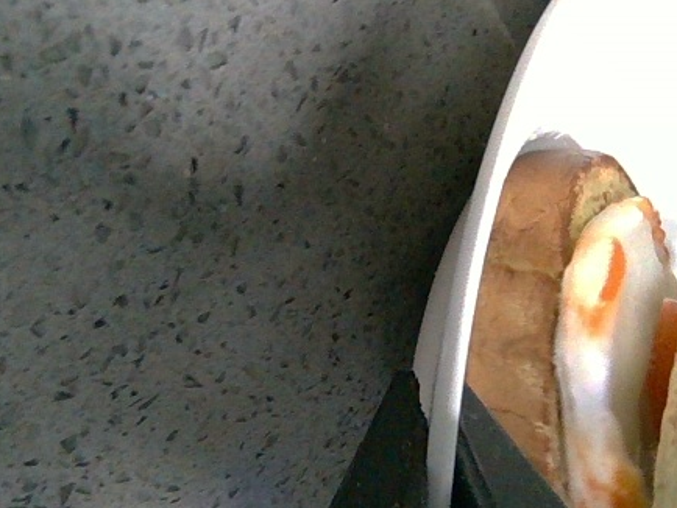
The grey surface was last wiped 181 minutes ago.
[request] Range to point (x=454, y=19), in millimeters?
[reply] 125 millimetres
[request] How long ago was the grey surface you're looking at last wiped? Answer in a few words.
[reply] 181 minutes ago
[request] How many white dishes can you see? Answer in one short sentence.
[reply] I can see one white dish.
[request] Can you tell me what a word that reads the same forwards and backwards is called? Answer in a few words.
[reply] A palindrome
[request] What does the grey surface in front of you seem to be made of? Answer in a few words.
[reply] Stone or terrazzo
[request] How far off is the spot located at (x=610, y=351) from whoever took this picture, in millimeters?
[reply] 125 millimetres
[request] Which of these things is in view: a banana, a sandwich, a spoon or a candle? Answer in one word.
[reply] Sandwich
